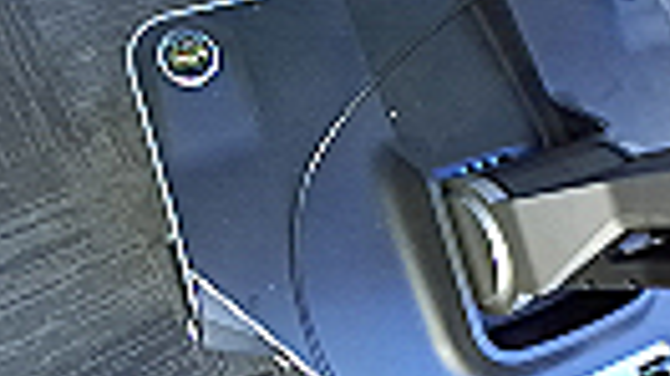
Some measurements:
Compute the depth of the point at (398, 17) in camera coordinates.
A) 0.110 m
B) 0.234 m
C) 0.500 m
D) 1.066 m
C)

Compute the depth of the point at (576, 38) in camera coordinates.
A) 0.779 m
B) 0.532 m
C) 1.141 m
B)

Compute the depth of the point at (220, 368) in camera coordinates.
A) 0.652 m
B) 0.423 m
A)

Compute the depth of the point at (17, 368) in camera coordinates.
A) 0.590 m
B) 0.291 m
C) 1.195 m
A)

Compute the depth of the point at (545, 282) in camera coordinates.
A) 0.097 m
B) 0.352 m
C) 0.184 m
B)

